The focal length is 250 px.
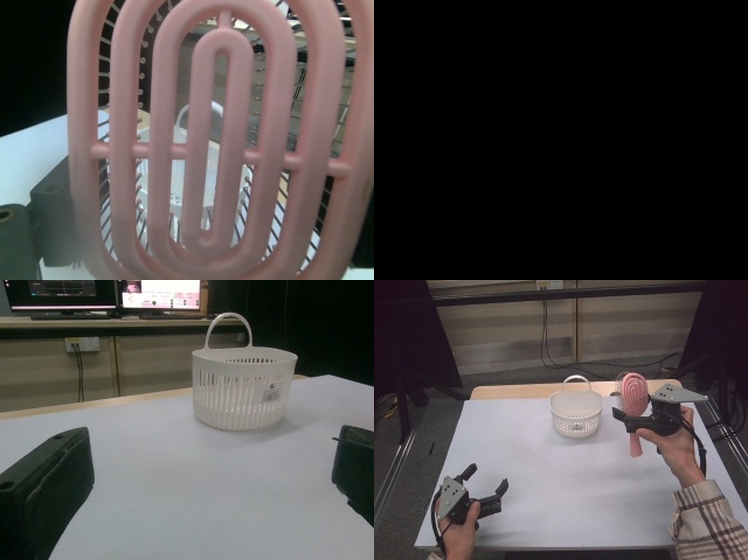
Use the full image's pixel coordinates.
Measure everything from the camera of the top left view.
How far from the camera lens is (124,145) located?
64 mm

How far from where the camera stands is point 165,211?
67 mm

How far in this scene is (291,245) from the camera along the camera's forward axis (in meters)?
0.068

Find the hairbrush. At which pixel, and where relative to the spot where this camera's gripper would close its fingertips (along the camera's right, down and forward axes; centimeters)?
(225,140), offset (0.6, -0.6, -4.9)

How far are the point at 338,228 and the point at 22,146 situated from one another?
1.775ft

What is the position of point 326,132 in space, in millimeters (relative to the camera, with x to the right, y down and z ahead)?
(33, -2, 62)

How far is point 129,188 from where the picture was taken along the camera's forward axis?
6.7 cm

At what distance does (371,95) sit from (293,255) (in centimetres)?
4.4

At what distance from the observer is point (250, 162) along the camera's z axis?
65 millimetres

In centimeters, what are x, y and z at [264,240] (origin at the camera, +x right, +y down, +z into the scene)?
(2.1, 2.7, 6.9)

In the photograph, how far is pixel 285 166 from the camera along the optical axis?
0.065 m

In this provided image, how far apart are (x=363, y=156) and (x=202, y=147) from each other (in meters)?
0.039

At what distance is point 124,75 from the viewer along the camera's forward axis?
0.062m

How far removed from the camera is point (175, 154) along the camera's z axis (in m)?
0.065

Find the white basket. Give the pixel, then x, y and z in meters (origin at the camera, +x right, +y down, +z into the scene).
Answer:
[165, 180], at (-0.006, 0.010, 0.066)

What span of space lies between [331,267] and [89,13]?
3.62 inches

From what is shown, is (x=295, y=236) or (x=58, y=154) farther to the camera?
(x=58, y=154)

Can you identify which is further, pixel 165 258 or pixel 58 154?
pixel 58 154
